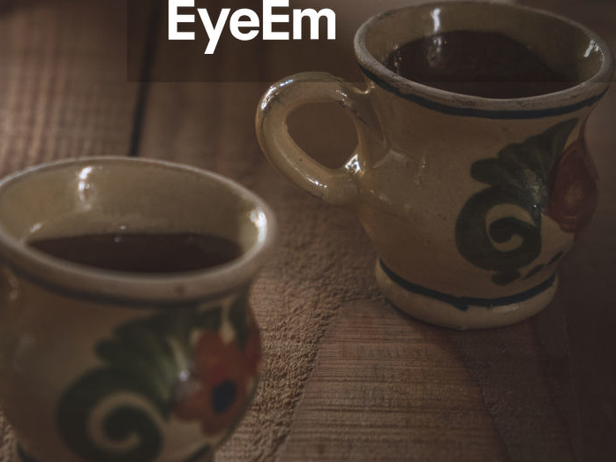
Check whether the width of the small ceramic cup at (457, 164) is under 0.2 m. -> Yes.
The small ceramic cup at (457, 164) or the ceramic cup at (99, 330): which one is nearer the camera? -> The ceramic cup.
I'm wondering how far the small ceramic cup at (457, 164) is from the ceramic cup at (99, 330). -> 0.125 m.
